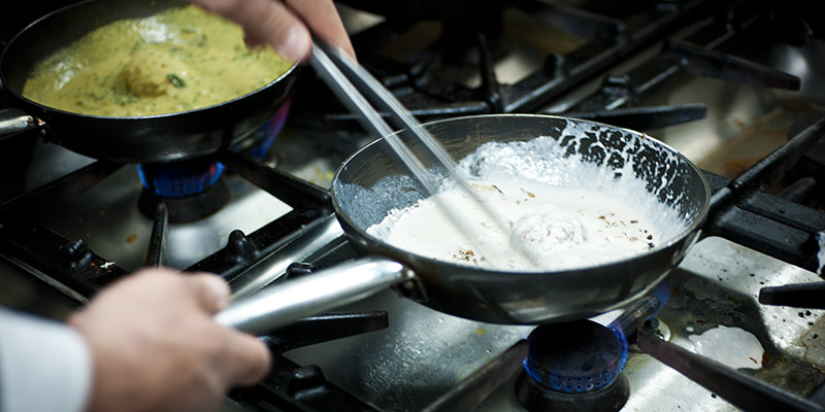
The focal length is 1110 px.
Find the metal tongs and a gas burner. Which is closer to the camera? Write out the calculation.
Metal tongs: at (402, 119), depth ≈ 82.8 cm
Gas burner: at (183, 189), depth ≈ 101.0 cm
Compare the depths: 82.8 < 101.0
Closer: metal tongs
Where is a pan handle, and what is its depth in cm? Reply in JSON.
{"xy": [312, 294], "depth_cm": 64.8}
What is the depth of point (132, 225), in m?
1.020
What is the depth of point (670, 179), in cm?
80.5
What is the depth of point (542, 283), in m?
0.676
